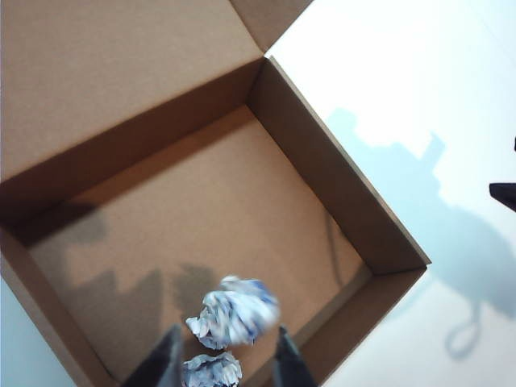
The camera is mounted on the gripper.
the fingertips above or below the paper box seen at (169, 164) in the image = Below.
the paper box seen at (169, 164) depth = 27.7 cm.
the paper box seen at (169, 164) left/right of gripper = Left.
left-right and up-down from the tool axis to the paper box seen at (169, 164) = Left by 6.4 cm and down by 3.5 cm.
